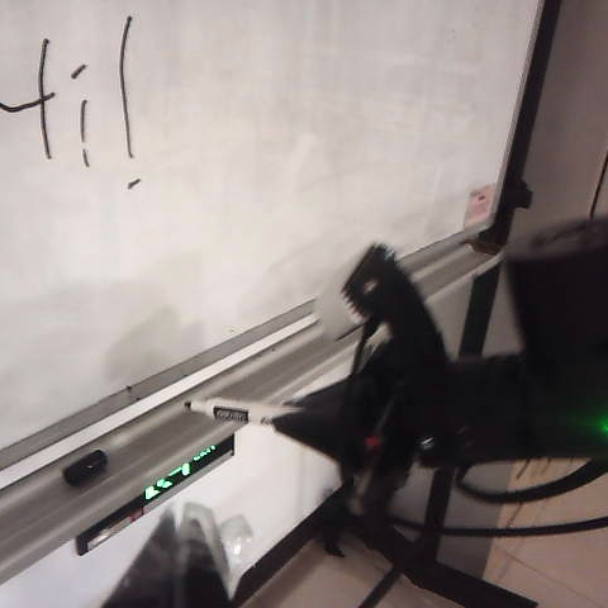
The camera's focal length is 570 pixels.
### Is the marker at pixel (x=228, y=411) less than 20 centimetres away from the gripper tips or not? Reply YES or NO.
NO

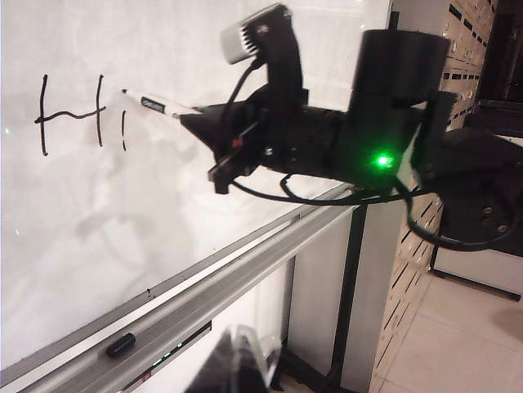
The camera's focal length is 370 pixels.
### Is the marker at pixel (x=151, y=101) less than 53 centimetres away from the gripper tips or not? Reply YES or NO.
YES

